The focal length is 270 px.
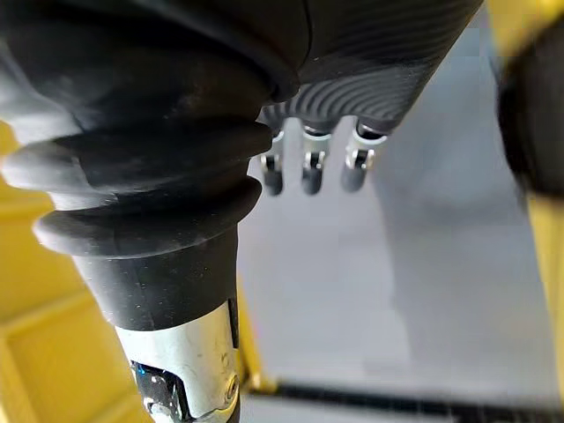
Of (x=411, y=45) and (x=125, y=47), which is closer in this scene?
(x=125, y=47)

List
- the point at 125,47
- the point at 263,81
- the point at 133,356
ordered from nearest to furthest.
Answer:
the point at 125,47
the point at 263,81
the point at 133,356

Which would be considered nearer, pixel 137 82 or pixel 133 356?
pixel 137 82

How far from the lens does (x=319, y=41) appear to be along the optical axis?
0.227 ft

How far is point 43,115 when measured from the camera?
0.05 m

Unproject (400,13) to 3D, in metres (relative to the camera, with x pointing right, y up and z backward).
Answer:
(0.031, 0.051, -0.065)

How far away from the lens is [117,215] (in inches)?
2.32

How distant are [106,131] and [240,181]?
34mm

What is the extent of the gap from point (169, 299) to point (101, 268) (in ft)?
0.07

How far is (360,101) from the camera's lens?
0.10m

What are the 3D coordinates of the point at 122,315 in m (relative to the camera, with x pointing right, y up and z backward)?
(-0.047, -0.029, -0.083)

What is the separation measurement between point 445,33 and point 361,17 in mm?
24

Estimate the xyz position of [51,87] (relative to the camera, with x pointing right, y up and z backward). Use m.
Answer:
(-0.036, 0.022, -0.042)

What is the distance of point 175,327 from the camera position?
87 millimetres

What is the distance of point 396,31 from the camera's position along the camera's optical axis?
7.0 cm

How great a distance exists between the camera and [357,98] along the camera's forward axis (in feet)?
0.32

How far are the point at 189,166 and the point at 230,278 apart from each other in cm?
4.9

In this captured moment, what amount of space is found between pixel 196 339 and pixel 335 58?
0.10 meters

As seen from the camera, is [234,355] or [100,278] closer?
[100,278]

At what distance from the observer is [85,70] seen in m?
0.04

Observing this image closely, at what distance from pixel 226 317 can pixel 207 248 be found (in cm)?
3.3

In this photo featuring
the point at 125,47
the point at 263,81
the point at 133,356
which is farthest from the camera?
the point at 133,356

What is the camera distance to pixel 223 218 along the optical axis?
0.07m
